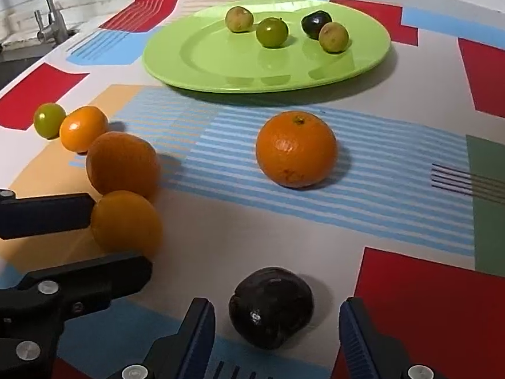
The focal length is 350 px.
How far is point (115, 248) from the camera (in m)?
0.144
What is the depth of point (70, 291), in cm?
10.2
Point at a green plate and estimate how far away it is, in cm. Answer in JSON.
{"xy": [197, 54], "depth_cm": 29.3}
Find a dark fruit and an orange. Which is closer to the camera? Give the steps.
Dark fruit: at (273, 302), depth ≈ 11.9 cm
Orange: at (295, 147), depth ≈ 16.6 cm
Compare the depths: 11.9 < 16.6
Closer: dark fruit
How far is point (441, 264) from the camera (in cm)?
15.2
